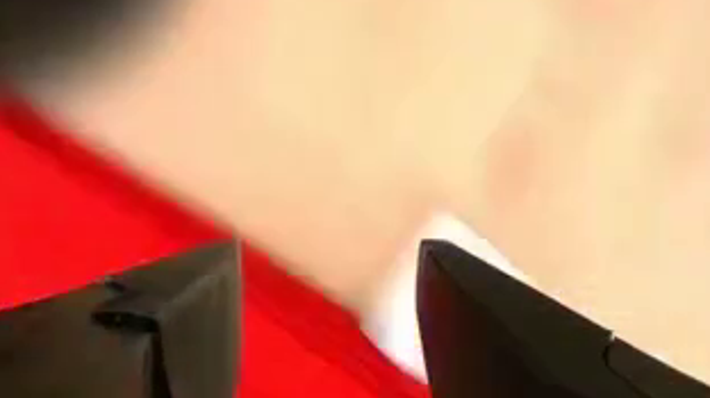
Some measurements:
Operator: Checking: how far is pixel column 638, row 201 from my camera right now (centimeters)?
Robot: 26.6 cm.
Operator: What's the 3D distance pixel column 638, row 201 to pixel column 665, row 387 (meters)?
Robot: Looks like 0.208 m.
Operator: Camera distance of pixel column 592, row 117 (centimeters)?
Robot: Depth: 26.5 cm.
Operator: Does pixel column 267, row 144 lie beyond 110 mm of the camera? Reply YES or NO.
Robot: YES
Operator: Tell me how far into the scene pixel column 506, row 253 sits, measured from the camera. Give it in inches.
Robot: 10.2 in from the camera.
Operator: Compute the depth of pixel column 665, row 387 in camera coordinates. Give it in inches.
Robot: Depth: 2.7 in.
